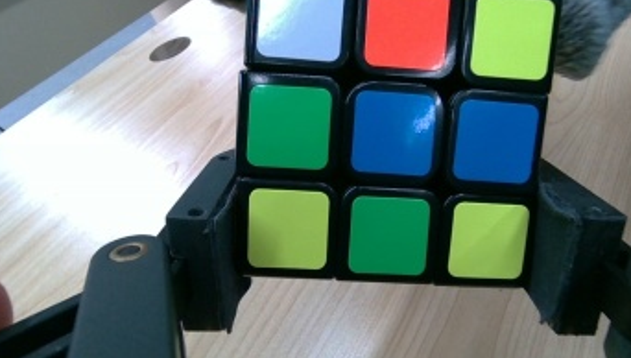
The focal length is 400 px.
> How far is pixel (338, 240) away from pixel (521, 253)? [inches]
Straight line: 1.5 in.
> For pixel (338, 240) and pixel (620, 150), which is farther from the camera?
Looks like pixel (620, 150).
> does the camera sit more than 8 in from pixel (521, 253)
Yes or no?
no
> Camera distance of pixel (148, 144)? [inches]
Depth: 12.6 in.
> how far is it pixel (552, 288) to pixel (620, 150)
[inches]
Straight line: 6.6 in.
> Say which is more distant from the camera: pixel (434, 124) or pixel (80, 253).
Pixel (80, 253), I'd say.
